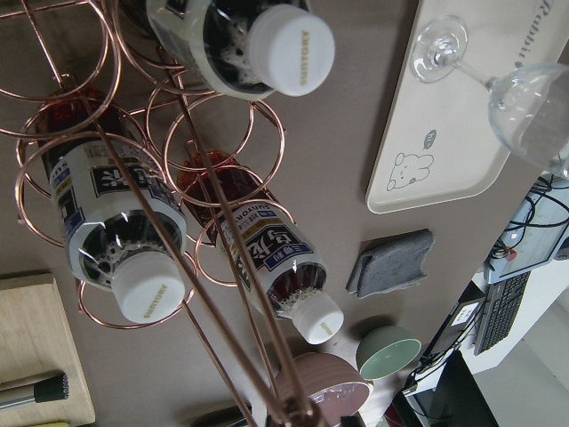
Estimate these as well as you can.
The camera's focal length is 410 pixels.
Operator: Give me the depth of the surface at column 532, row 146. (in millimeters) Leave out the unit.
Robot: 323
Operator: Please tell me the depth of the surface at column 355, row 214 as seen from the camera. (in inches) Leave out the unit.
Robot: 22.2
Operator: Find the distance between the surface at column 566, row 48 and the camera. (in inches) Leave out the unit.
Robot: 19.8
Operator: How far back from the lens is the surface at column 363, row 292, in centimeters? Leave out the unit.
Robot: 68.3
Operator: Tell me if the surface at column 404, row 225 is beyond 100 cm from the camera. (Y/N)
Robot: N
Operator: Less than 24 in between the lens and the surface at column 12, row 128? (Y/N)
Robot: Y
